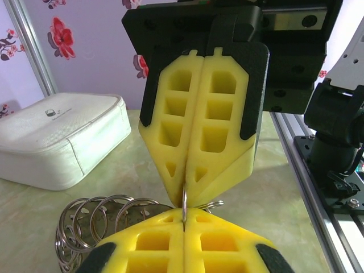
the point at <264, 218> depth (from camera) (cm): 32.2
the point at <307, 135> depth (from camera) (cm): 48.9
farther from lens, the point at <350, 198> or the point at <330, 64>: point at <330, 64>
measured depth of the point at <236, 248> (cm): 6.5
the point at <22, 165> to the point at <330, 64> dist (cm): 75.1
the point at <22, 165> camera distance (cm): 39.1
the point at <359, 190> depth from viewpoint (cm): 34.0
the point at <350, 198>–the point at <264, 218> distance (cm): 13.3
